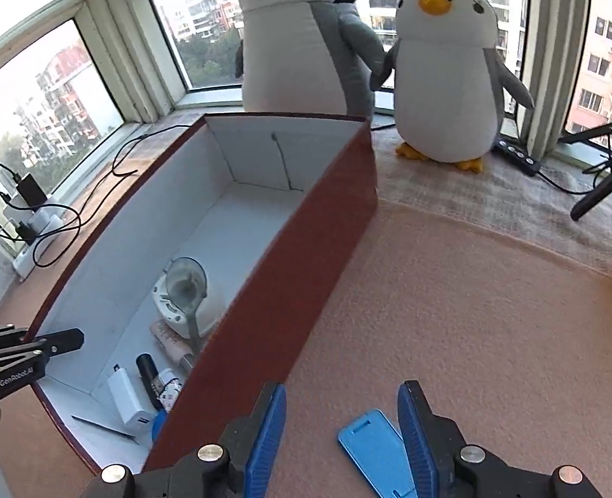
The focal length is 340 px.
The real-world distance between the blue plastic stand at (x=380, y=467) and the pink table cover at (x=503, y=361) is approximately 12 cm.
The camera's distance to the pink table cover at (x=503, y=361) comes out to 21 cm.
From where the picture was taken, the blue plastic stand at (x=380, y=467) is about 18 cm away.
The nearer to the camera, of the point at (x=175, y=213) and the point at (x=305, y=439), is the point at (x=305, y=439).
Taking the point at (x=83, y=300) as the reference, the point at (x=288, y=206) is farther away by 10 cm.
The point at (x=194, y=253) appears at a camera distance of 35 cm.
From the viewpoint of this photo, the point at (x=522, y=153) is 34 cm away.
